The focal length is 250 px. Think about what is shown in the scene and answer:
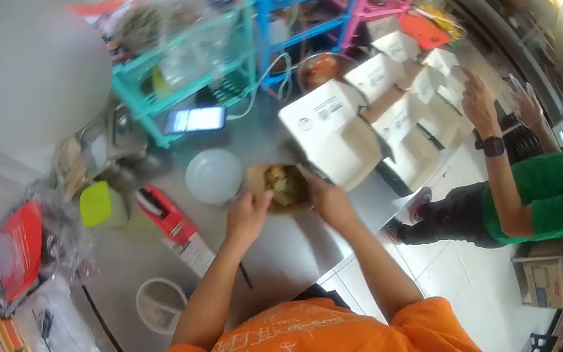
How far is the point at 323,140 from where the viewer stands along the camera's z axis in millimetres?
586

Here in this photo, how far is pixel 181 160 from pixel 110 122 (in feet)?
0.795

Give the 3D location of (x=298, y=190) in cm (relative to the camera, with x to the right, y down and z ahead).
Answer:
(3.8, 3.3, 54.8)

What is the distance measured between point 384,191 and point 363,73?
0.324 meters

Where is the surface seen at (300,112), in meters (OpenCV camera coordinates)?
(0.045, -0.152, 0.574)

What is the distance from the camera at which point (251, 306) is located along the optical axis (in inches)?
20.86

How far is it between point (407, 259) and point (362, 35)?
6.061ft

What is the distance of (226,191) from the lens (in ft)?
1.836

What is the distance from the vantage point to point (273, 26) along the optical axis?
44.3 centimetres

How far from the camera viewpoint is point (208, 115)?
1.951 feet

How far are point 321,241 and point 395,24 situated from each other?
0.789 metres

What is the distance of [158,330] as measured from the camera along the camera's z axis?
40.6cm

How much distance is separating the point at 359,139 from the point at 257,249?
15.92 inches

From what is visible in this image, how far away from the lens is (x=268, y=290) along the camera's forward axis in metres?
0.539

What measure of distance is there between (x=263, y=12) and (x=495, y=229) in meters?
0.885

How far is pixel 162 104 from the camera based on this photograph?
0.468 meters

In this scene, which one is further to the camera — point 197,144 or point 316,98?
point 197,144

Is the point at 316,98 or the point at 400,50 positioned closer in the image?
the point at 316,98

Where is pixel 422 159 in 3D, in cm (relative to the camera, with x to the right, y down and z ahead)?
(40.3, -5.3, 61.8)

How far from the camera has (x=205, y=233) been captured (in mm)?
646
